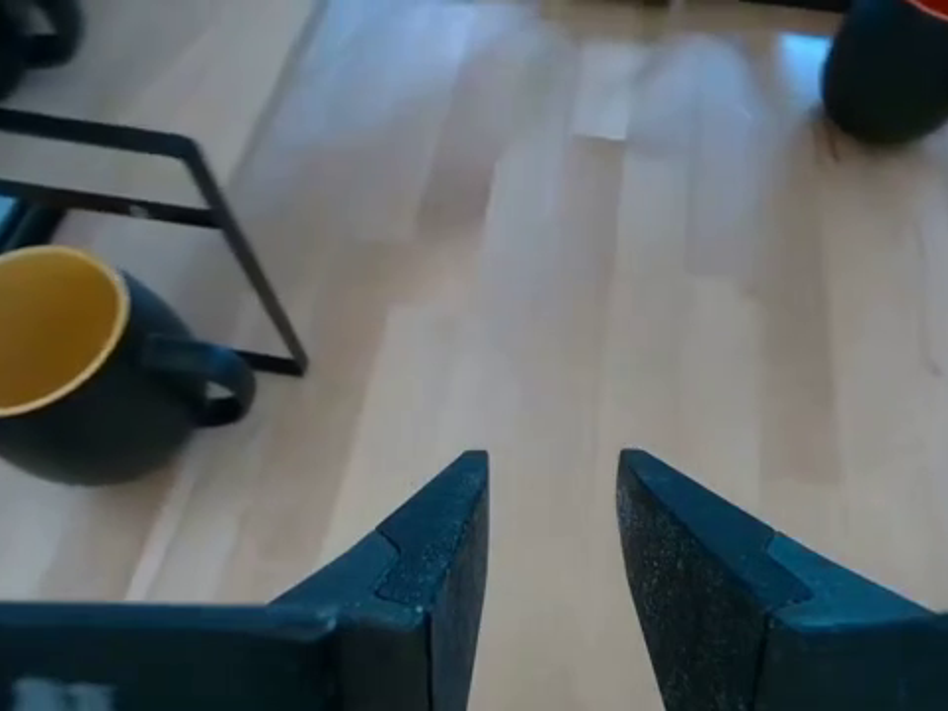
Q1. How far away is the yellow-inside mug at (32, 378) from the hand's fingertips?
A. 1022 millimeters
B. 569 millimeters
C. 317 millimeters
A1. C

